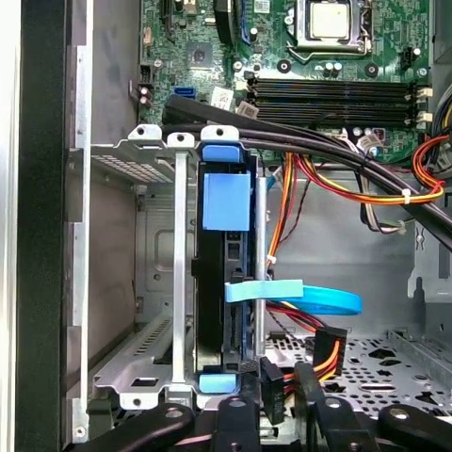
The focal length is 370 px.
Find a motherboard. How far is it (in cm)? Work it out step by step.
Position in the image: (338, 66)
Opposite edges: (139, 81), (427, 81)
Span in the image = 427 - 139 = 288 px
Real span: about 24.1 cm
Depth = focal length * real span / span in the image = 370 * 24.1 / 288 = 31.0 cm
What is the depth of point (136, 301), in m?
0.32
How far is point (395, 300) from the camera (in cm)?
33.0
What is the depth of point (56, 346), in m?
0.15
